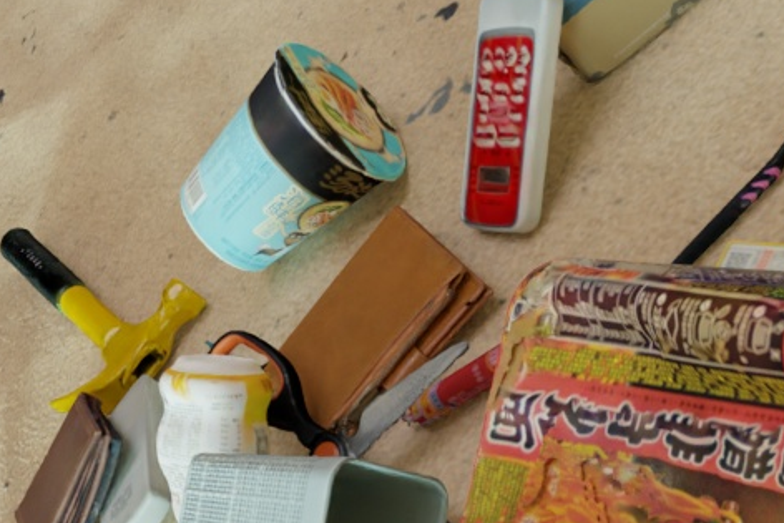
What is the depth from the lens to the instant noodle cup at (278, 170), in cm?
98.6
